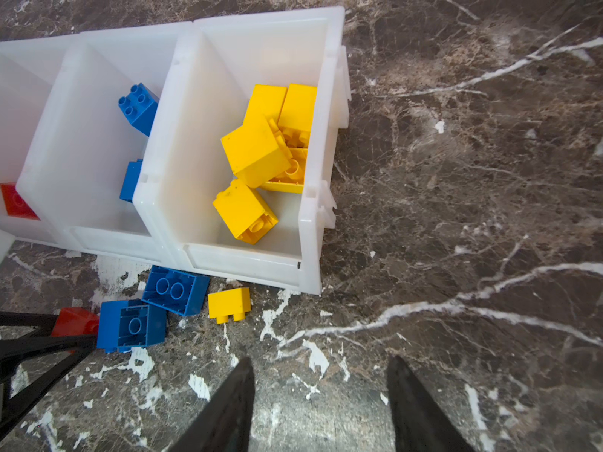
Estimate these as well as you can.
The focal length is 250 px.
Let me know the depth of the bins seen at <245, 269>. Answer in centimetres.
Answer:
19.3
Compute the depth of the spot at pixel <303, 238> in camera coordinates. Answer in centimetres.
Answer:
15.5
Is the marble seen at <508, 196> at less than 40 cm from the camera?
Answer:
Yes
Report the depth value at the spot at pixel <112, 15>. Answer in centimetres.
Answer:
37.9
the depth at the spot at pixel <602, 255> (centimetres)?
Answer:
16.2
